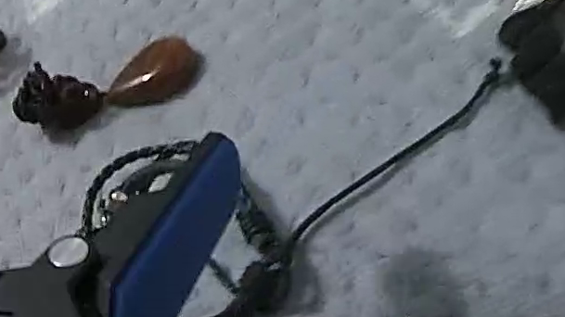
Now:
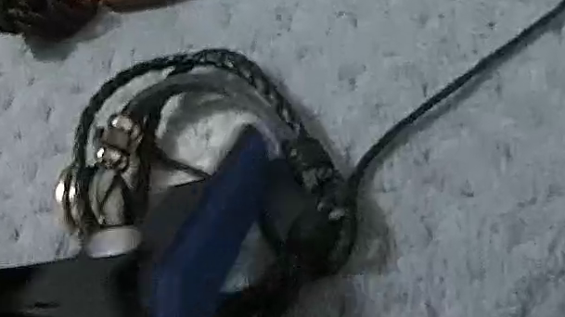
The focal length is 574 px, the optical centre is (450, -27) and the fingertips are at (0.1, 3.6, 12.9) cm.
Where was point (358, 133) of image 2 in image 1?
[299, 209]
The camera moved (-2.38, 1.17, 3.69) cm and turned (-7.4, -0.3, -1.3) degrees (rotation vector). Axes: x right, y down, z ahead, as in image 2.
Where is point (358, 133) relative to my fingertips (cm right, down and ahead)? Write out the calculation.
Same point in image 1: (299, 209)
Lens distortion: too large to triangulate
Estimated depth ~ 12.6 cm
Right of the camera ~ -2.1 cm
Down from the camera ~ 3.7 cm
From the fingertips = (right, down, depth) - fingertips = (-2.1, 3.7, 12.6) - (0.1, 3.6, 12.9) = (-2.2, 0.1, -0.3) cm
Between the fingers? maybe
